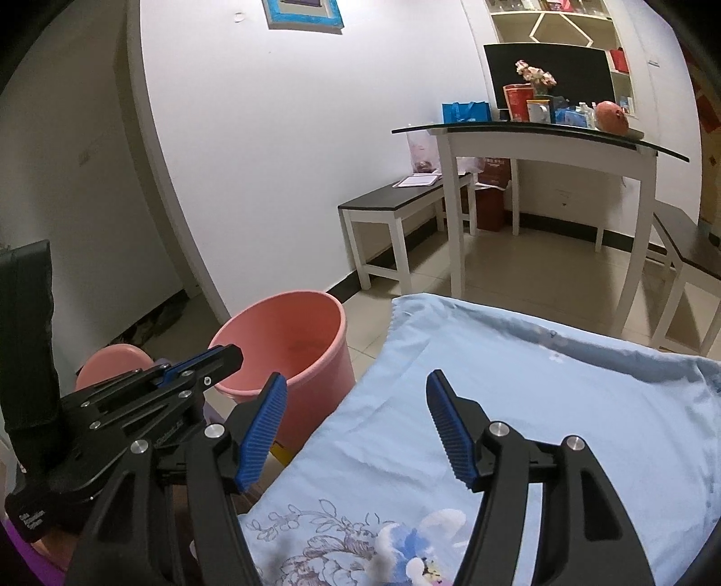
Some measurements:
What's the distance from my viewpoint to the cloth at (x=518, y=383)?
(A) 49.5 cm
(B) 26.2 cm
B
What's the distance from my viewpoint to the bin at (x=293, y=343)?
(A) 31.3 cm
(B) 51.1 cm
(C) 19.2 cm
B
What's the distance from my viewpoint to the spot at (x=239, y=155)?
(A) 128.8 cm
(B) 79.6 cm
B
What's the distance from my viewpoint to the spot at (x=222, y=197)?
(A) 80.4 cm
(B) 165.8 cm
A
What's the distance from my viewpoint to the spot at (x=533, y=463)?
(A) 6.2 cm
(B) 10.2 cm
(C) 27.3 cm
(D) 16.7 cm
A
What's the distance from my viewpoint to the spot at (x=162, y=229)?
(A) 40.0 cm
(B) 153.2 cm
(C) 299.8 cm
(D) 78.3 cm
B
